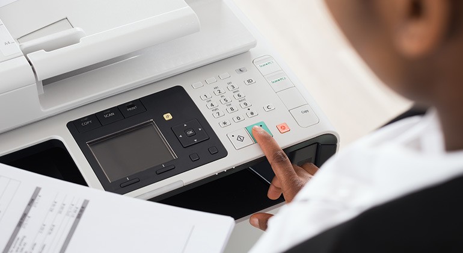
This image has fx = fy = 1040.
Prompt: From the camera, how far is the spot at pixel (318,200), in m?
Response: 0.856 m

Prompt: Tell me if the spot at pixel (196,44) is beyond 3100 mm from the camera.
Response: no

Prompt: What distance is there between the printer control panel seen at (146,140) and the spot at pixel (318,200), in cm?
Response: 39.3 cm

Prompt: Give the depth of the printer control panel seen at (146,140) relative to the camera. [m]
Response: 1.207 m

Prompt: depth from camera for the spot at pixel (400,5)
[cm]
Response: 74.7 cm

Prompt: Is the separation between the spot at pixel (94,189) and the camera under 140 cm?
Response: yes

